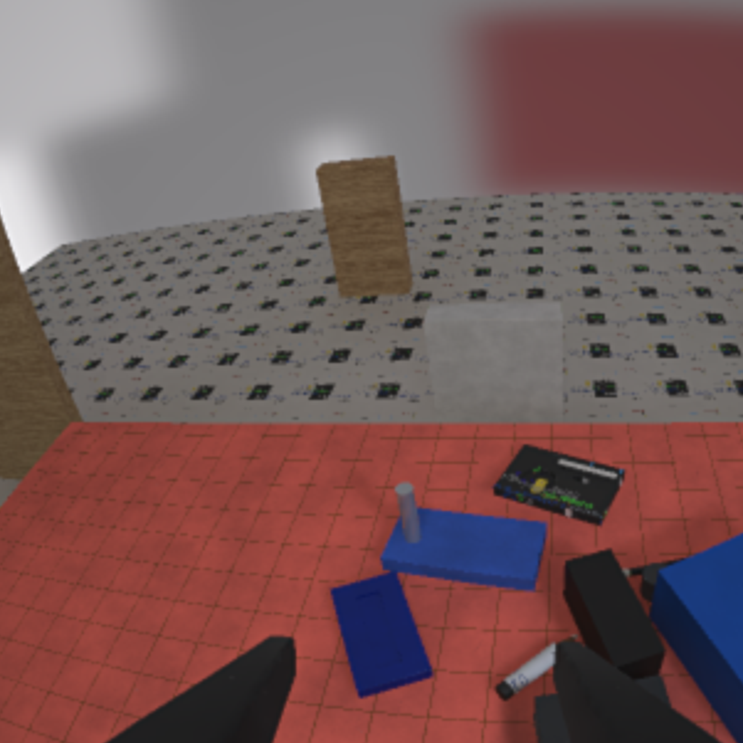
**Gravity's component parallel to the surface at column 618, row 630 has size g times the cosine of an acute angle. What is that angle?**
90°

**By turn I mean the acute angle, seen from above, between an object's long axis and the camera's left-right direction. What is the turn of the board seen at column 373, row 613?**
77°

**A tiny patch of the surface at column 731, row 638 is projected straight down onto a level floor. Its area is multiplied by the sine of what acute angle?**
89°

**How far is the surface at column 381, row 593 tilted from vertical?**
84°

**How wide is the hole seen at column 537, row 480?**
42 mm

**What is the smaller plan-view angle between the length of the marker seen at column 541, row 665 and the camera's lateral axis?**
32°

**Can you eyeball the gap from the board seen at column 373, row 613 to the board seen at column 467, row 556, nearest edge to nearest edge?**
8 mm

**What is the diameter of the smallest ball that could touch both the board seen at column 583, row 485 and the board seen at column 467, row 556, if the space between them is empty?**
33 mm

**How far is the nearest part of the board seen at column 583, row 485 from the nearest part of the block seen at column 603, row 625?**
80 mm

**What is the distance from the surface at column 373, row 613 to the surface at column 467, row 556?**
110 mm

